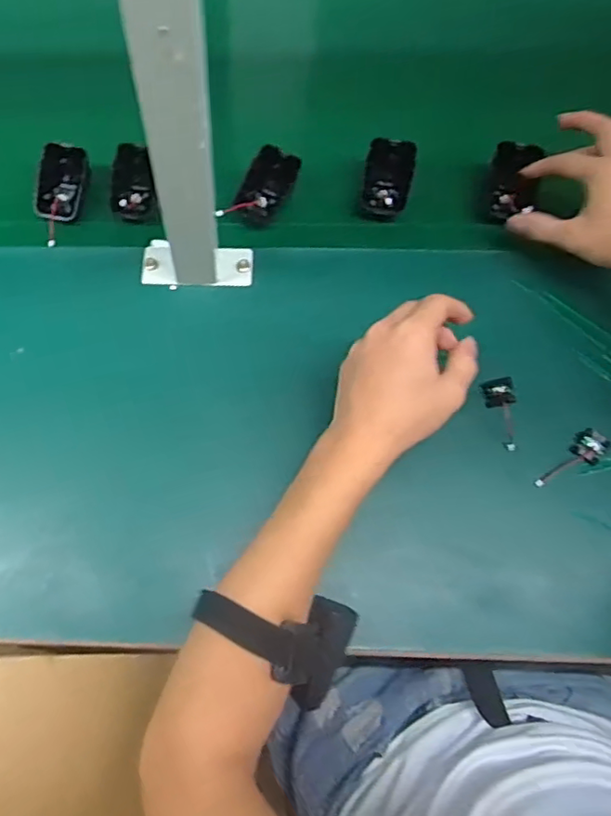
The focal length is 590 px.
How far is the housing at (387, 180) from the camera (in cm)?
57.5
